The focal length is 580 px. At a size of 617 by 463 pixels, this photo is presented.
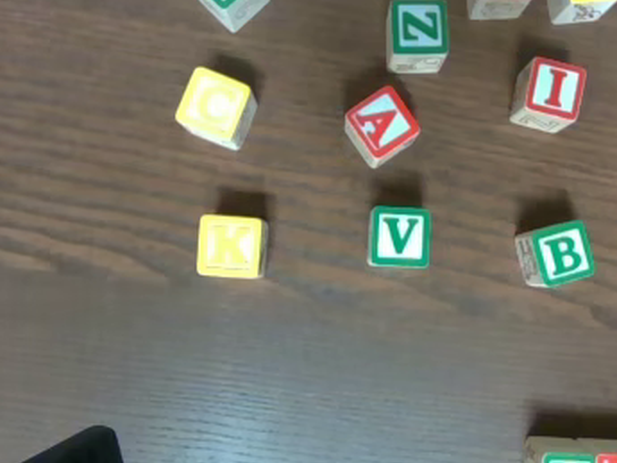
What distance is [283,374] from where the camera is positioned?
0.33 metres

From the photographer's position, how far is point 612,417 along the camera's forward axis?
31.4 centimetres

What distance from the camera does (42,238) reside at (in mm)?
336

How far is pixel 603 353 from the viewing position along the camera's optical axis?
317 mm

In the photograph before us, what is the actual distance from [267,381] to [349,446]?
0.06m

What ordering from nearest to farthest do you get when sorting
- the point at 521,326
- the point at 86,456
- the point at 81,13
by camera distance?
the point at 86,456
the point at 521,326
the point at 81,13

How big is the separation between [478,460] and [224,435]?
14.4 cm

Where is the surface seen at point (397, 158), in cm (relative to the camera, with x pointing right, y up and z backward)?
(5.2, 4.2, -32.9)

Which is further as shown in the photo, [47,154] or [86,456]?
[47,154]

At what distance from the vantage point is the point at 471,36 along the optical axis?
13.05 inches

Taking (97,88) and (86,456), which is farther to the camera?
(97,88)

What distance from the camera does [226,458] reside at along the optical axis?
324 mm

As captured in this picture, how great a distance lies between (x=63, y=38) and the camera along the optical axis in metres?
0.34

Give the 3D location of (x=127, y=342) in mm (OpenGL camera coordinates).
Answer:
(-96, -61, -330)

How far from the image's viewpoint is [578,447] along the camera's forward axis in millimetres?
297

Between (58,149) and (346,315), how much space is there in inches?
7.08

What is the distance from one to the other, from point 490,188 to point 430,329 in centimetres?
8.9

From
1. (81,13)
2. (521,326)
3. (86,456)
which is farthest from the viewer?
(81,13)

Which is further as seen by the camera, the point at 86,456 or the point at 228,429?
the point at 228,429

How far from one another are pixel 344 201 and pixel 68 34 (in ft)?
0.57

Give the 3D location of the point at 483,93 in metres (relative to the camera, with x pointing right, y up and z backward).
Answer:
(0.102, 0.080, -0.329)

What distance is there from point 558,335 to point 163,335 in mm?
223

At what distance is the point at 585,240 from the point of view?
292 millimetres
